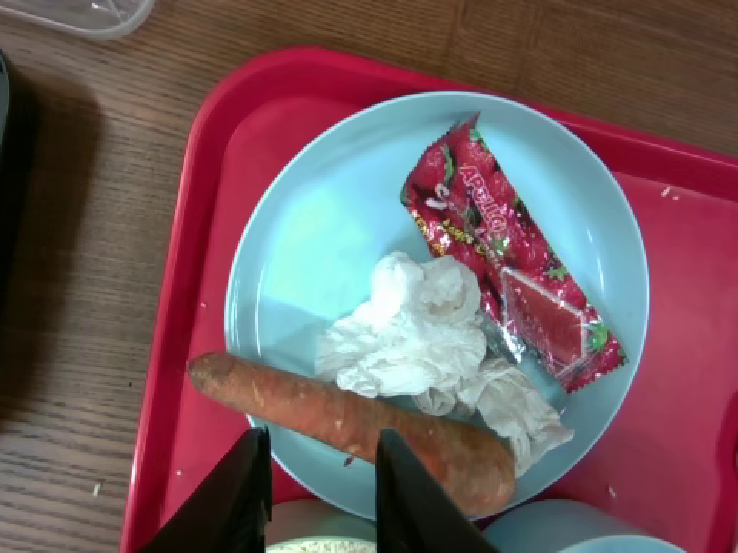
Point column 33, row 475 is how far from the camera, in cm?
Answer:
Point column 33, row 475 sits about 20.2 cm away.
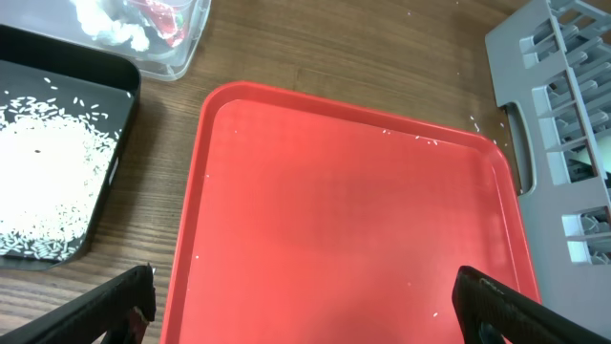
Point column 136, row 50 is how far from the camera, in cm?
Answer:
Point column 136, row 50 sits about 30.4 cm away.
